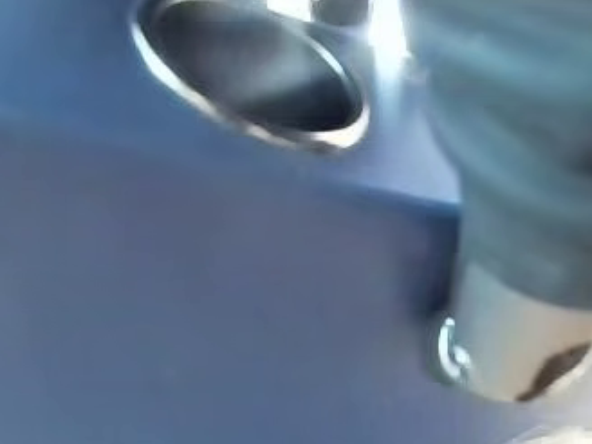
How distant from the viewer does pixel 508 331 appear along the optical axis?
8.8 centimetres

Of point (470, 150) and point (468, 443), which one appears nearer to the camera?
point (470, 150)

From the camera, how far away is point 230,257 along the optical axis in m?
0.08

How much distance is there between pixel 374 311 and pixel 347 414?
0.03 metres

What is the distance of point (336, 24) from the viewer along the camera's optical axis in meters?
0.10

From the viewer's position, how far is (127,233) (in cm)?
7.2

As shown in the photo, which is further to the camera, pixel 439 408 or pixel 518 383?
pixel 439 408

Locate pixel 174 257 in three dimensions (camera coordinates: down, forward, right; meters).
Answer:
(0.005, 0.076, -0.017)

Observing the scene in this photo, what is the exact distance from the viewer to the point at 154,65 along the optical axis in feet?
0.24

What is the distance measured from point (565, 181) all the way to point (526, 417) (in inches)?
3.53

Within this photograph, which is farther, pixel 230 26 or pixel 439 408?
pixel 439 408

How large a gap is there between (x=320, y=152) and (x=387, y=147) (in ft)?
0.04

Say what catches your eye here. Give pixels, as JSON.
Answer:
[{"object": "folder", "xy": [37, 387]}]

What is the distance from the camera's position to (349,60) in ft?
0.32

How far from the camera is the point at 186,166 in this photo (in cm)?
6.8

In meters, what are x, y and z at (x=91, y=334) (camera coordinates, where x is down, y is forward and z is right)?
(0.017, 0.083, -0.031)

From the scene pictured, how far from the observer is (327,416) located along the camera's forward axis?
11.5 centimetres
